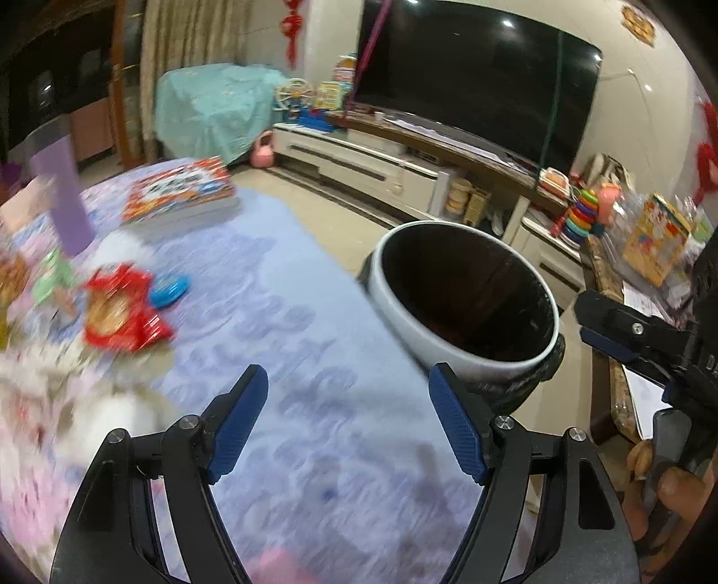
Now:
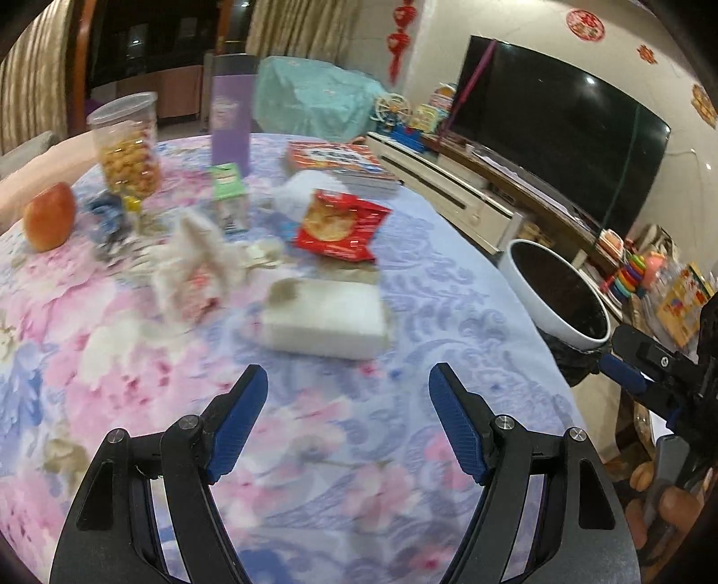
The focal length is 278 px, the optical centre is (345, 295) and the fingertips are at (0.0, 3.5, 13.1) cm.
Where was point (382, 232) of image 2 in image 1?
[200, 278]
